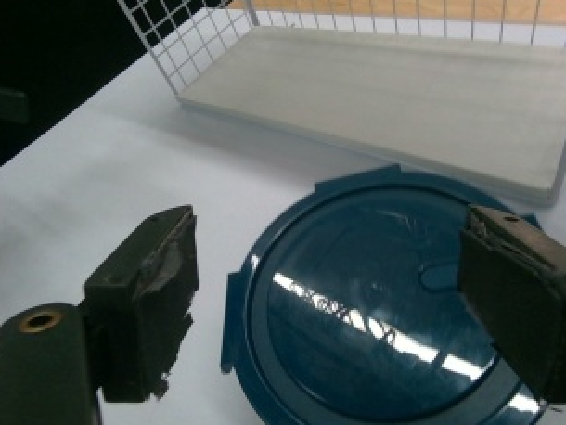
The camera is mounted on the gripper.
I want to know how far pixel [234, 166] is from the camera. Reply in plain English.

Along the camera's viewing axis, pixel [234, 166] is 38 cm out.

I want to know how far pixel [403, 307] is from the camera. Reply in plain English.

Along the camera's viewing axis, pixel [403, 307] is 17 cm out.

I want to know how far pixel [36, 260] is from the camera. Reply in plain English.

Along the camera's viewing axis, pixel [36, 260] is 38 cm out.

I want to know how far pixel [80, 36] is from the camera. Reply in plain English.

Along the camera's viewing axis, pixel [80, 36] is 110 cm out.

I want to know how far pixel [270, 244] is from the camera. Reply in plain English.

Along the camera's viewing axis, pixel [270, 244] is 22 cm out.

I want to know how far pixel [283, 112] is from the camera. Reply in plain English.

Along the camera's viewing axis, pixel [283, 112] is 39 cm out.

